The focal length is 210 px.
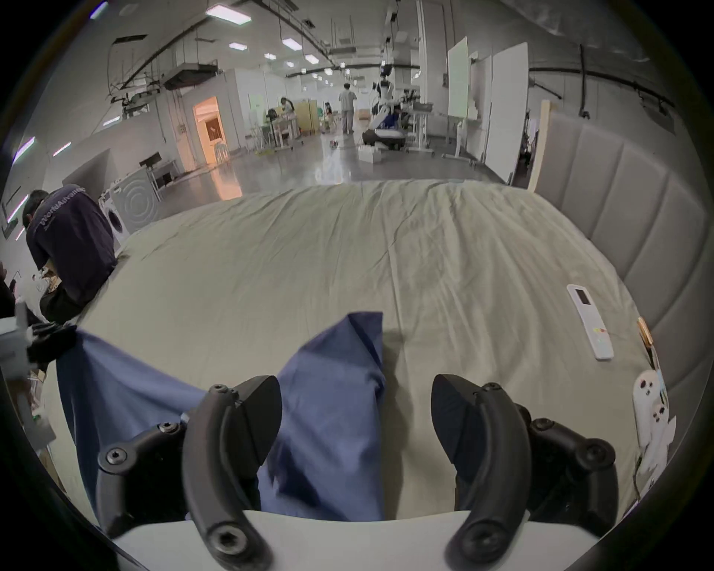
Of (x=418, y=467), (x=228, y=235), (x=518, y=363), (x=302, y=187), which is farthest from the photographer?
(x=302, y=187)

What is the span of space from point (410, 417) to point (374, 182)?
498mm

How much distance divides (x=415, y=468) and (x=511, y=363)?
15.7 centimetres

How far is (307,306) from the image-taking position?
25.8 centimetres

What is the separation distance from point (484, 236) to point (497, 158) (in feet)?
9.338

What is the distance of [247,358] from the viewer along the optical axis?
0.700 ft

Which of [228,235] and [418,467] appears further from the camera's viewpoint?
[228,235]

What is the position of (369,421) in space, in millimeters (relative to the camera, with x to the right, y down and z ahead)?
(10, 115, 155)

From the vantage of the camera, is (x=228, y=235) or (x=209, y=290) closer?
(x=209, y=290)

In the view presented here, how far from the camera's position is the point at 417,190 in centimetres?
45.6

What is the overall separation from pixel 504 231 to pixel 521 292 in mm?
160

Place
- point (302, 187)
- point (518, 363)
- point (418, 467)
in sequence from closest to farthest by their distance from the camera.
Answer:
point (418, 467) < point (518, 363) < point (302, 187)

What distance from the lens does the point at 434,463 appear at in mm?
139

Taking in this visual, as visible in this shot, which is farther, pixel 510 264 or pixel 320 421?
pixel 510 264

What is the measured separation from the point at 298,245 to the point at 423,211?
24.9 cm

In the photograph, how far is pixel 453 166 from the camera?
6.950 ft

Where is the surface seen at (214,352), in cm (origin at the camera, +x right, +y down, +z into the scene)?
(-17.7, 8.3, 21.6)

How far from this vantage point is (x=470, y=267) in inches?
11.39

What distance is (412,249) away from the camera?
1.043 ft

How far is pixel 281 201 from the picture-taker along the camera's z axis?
1.471 feet

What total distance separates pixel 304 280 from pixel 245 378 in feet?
0.489

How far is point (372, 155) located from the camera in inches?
85.17

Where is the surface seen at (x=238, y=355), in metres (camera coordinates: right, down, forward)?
(-0.141, 0.082, 0.216)
